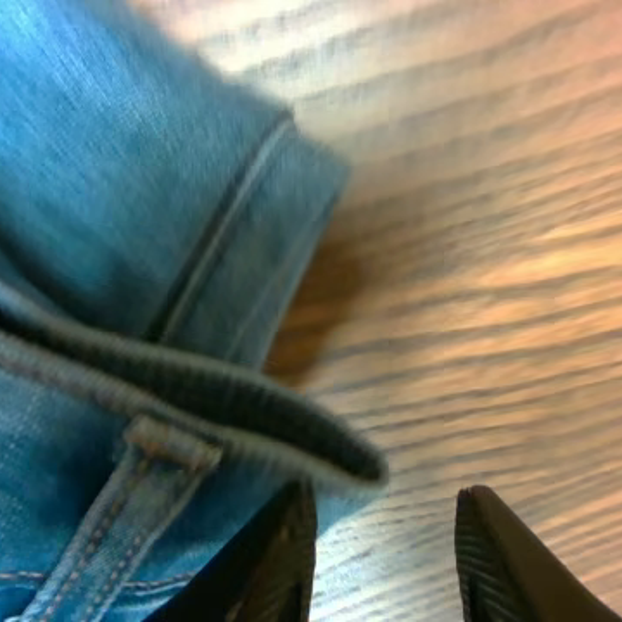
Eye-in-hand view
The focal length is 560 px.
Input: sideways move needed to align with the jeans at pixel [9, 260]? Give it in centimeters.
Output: left 8.7 cm
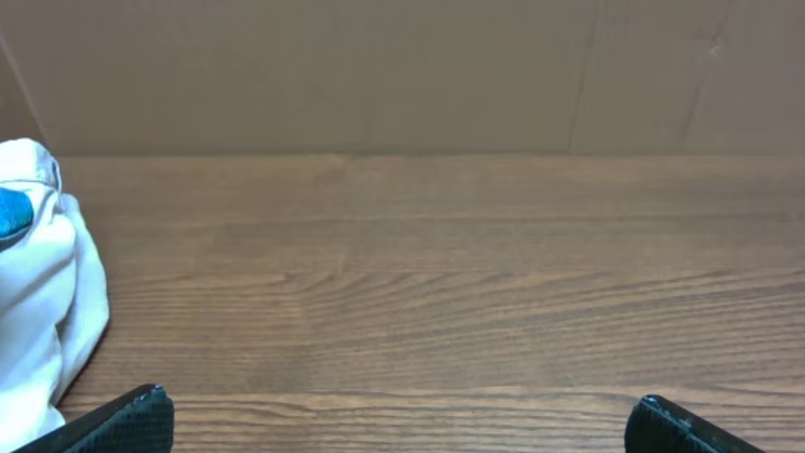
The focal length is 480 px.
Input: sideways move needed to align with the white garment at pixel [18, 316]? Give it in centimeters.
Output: left 23.4 cm
